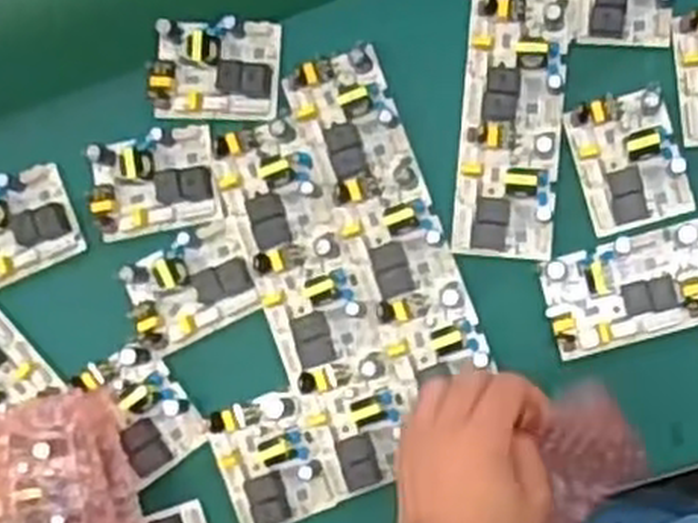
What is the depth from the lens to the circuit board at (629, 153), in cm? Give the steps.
Opposite edges: (610, 95), (648, 225)
Actual size across the line of sight ≈ 8.2 cm
Size in the image = √((648 − 610)² + (225 − 95)²) = 135 px
Focal length ≈ 1020 px
Depth = focal length × actual size ÷ size in the image = 1020 × 8.2 ÷ 135 = 62.0 cm
